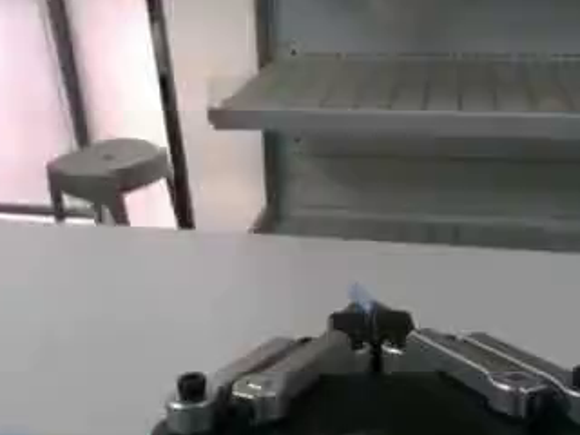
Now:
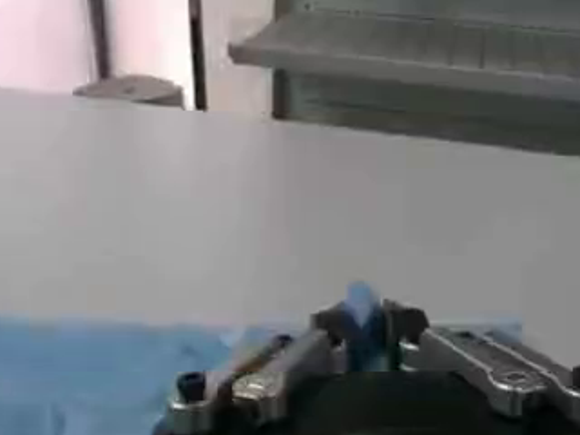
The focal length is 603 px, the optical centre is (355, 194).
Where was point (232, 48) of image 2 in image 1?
[213, 111]
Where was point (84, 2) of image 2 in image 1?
[55, 66]
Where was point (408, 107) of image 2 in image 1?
[415, 153]
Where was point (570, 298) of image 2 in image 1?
out of view
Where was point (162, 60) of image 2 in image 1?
[143, 121]
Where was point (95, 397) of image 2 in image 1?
out of view
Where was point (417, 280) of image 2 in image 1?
out of view
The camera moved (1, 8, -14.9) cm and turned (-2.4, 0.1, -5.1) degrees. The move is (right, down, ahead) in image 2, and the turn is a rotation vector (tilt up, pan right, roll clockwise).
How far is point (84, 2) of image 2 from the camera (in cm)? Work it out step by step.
Match in image 1: (55, 66)
Lens distortion: small
Corrected for the turn = (55, 66) rotated by (2.4, -0.1, 5.1) degrees = (64, 13)
Shift in x = 64 - 84 = -20 px
Pixels from centre = 64 - 355 = -291 px
Depth = (focal length * move right - pixels from centre * move ahead) / shift = (603 * 1 - (-291) * (-14.9)) / (-20) = (603 - 4335.9) / (-20) = -3732.9 / (-20) = 186.6 cm
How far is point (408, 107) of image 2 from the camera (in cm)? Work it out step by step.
Match in image 1: (415, 153)
Lens distortion: small
Corrected for the turn = (415, 153) rotated by (2.4, -0.1, 5.1) degrees = (419, 133)
Shift in y = 133 - 107 = 26 px
Pixels from centre = 133 - 194 = -61 px
Depth = (focal length * move down - pixels from centre * move ahead) / shift = (603 * 8 - (-61) * (-14.9)) / 26 = (4824 - 908.9) / 26 = 3915.1 / 26 = 150.6 cm
